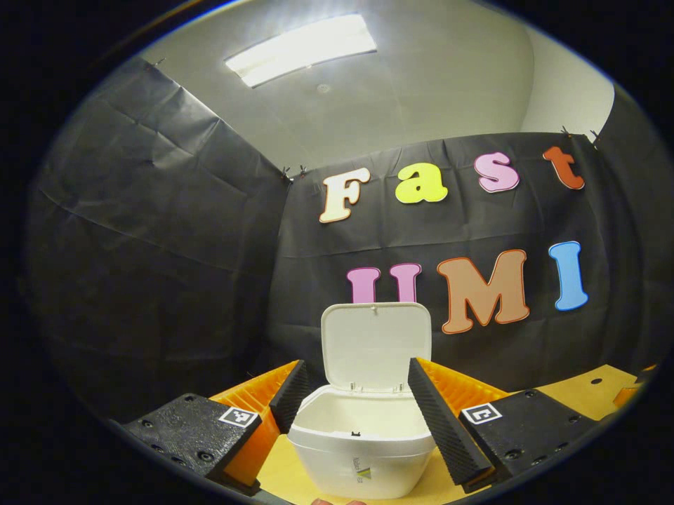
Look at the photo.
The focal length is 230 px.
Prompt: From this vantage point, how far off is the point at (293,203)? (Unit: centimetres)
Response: It's about 113.9 cm away.

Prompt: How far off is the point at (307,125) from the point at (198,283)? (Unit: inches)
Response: roughly 70.2 in

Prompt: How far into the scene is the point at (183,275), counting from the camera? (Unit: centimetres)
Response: Somewhere near 58.8 cm.

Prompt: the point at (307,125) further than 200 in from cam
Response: no

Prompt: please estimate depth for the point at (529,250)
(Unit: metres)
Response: It's roughly 0.546 m from the lens.

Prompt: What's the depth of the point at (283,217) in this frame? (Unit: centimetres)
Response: It's roughly 113.9 cm from the lens.

